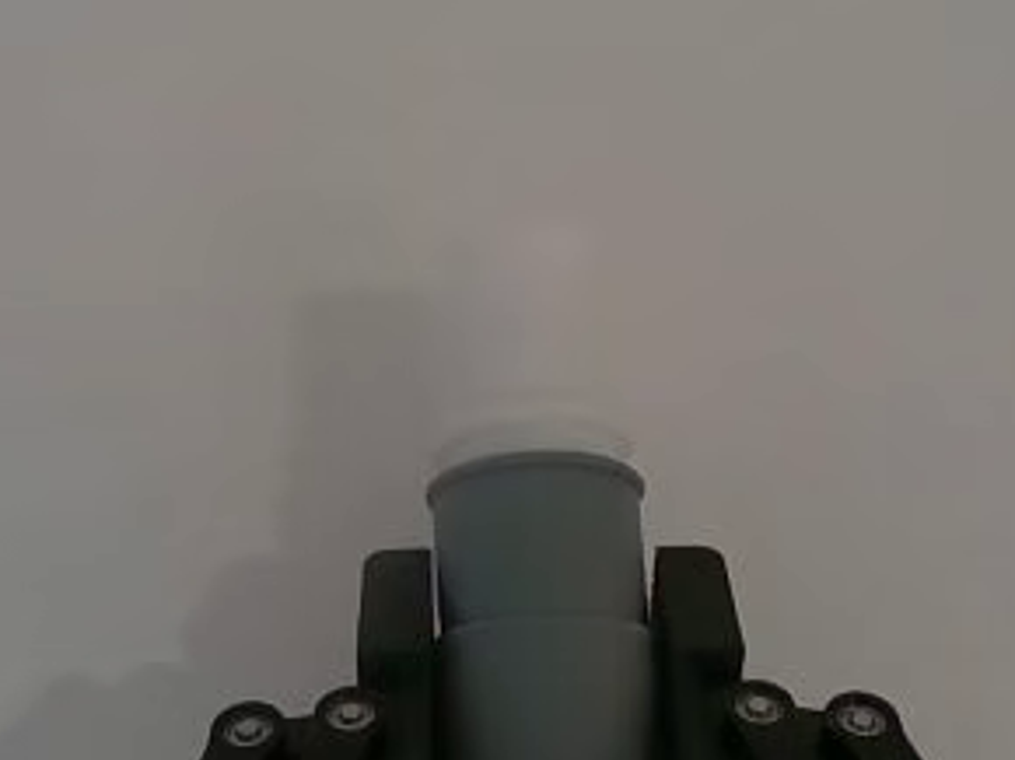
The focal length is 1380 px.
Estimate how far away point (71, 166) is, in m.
0.214
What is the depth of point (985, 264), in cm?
20.1
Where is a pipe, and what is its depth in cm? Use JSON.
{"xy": [533, 653], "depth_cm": 15.2}
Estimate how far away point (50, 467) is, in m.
0.200
